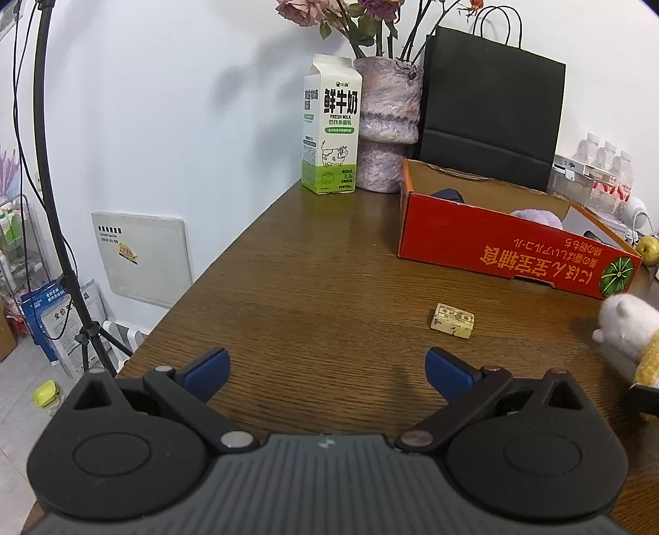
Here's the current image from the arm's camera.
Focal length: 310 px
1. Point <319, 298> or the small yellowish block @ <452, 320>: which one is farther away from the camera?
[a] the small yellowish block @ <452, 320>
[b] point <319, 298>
b
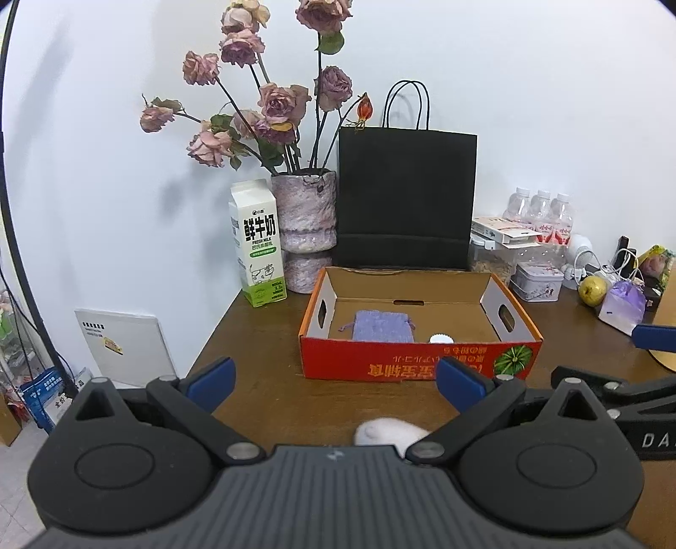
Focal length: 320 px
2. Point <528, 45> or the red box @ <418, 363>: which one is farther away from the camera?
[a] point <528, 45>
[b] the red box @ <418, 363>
a
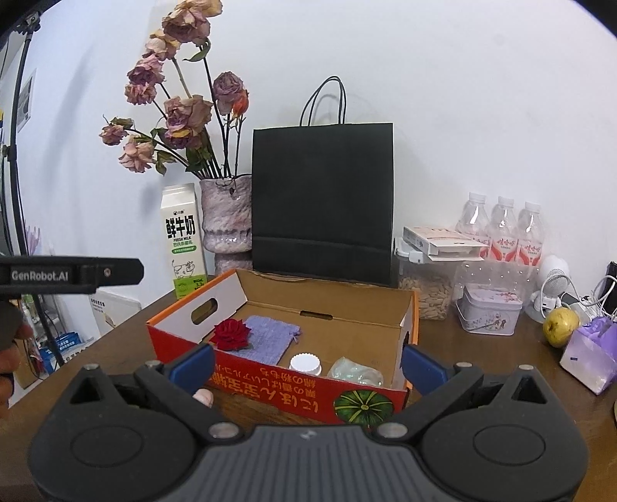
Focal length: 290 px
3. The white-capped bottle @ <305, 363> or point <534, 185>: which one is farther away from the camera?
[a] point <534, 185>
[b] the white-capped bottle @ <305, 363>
a
